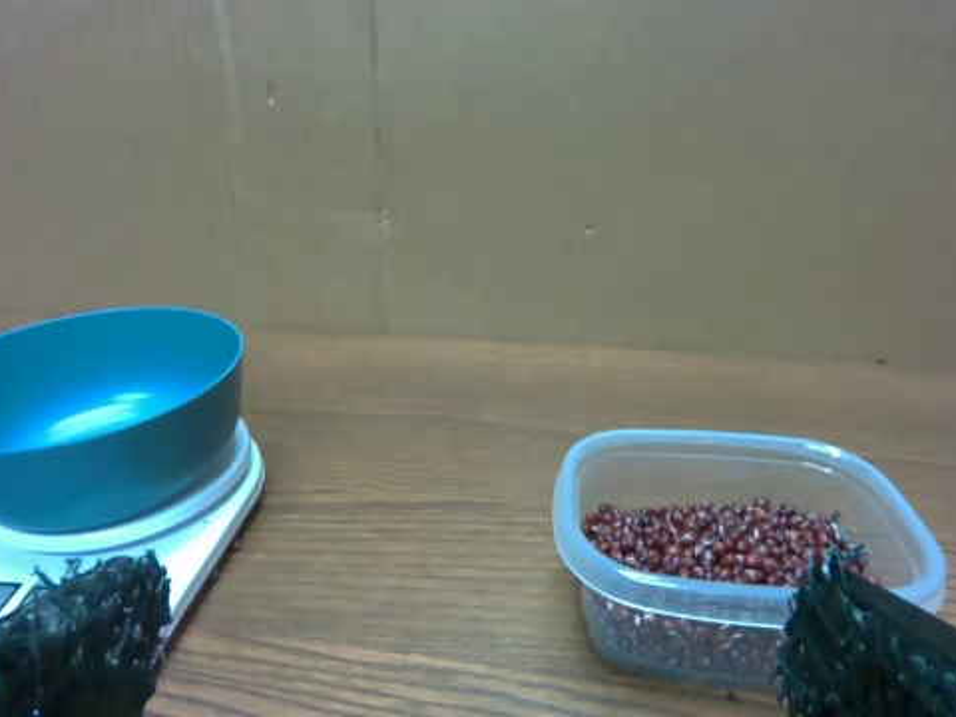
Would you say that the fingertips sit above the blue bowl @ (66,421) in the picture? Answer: No.
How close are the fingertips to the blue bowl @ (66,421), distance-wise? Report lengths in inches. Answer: I estimate 15.9 in.
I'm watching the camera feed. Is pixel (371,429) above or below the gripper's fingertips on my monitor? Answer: Pixel (371,429) appears above the gripper's fingertips in the photo.
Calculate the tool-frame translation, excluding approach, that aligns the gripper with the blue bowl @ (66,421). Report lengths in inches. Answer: It's 10.4 in to the left and 5.3 in down.
